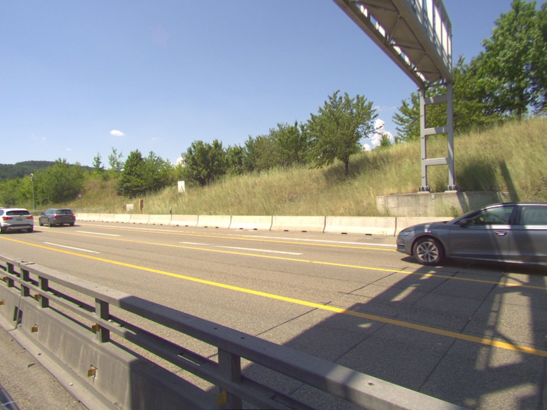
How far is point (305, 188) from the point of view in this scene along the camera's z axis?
83.0 feet

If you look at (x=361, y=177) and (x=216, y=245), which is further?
(x=361, y=177)

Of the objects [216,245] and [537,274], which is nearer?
[537,274]

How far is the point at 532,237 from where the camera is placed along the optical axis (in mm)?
7045

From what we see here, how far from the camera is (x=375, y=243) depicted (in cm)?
1369

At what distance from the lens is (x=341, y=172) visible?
24310 mm

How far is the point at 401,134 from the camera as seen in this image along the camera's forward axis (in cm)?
2865

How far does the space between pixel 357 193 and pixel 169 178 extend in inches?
1896

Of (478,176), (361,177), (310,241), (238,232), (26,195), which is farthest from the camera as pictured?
(26,195)

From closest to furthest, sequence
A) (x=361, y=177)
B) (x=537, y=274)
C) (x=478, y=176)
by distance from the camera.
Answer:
1. (x=537, y=274)
2. (x=478, y=176)
3. (x=361, y=177)

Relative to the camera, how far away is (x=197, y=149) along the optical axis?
34.3 m

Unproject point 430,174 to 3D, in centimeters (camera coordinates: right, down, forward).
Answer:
(841, -159, 1896)

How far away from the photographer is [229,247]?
1274 cm

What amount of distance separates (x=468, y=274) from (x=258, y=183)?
23.2 meters

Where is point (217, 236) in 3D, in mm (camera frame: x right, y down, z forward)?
(-2970, 1631, 17836)

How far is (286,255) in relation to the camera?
10410mm

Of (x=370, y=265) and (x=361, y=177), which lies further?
(x=361, y=177)

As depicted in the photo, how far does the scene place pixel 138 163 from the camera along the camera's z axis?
63051 millimetres

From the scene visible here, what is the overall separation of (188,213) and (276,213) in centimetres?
998

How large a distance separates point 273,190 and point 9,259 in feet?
61.8

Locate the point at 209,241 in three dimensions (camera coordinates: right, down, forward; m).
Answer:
(-2.96, 1.62, 15.67)

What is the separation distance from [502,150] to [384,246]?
11541 mm

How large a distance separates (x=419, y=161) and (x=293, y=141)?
11798 millimetres
